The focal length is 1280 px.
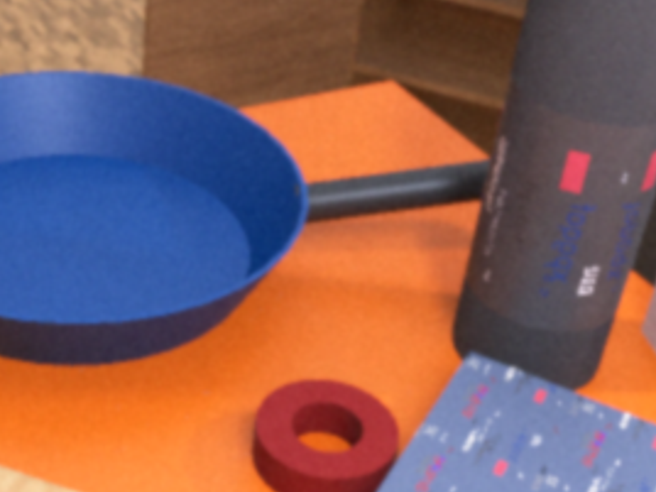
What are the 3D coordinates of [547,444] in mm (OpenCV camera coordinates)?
(96, 87, 564)

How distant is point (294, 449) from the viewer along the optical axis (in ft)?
1.79

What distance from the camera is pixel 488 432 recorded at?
566 millimetres

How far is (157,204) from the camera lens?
718 millimetres

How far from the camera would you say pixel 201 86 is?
2038 mm

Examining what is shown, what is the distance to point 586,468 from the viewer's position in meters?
0.56

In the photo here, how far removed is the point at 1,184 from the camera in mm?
714

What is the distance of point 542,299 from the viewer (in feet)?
1.96

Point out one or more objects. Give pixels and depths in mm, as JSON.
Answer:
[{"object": "pan", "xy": [91, 211], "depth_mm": 703}]

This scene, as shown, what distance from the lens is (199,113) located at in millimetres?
742
